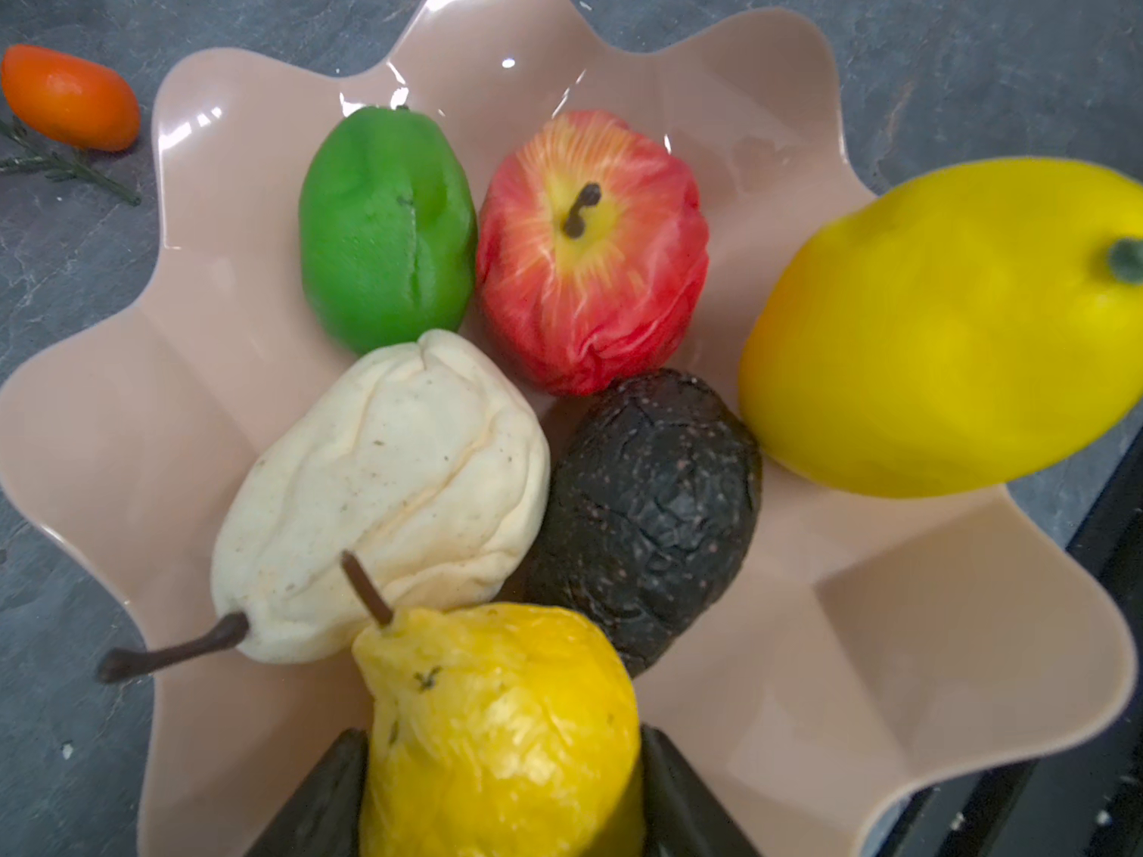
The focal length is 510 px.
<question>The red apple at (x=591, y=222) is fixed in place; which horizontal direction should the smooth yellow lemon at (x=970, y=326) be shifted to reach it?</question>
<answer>Left.</answer>
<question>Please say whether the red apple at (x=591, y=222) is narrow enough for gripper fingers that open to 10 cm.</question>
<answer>Yes.</answer>
